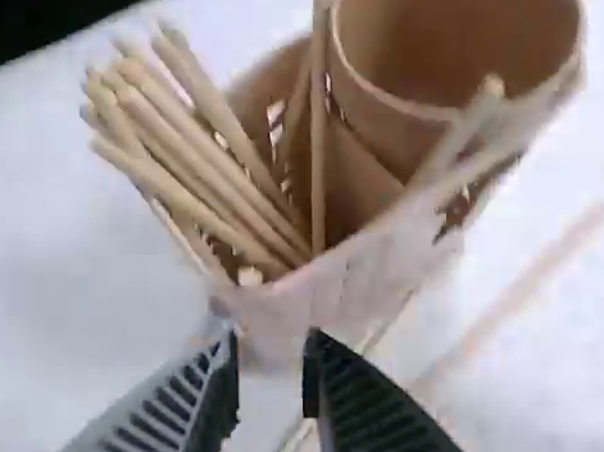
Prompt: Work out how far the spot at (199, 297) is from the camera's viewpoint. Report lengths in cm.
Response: About 33.2 cm

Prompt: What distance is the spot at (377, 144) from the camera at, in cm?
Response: About 20.3 cm

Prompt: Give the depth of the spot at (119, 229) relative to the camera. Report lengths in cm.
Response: About 35.0 cm

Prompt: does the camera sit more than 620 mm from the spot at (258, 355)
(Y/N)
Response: N

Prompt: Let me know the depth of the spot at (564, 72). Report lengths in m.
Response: About 0.183 m

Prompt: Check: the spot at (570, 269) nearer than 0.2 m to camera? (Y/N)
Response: N

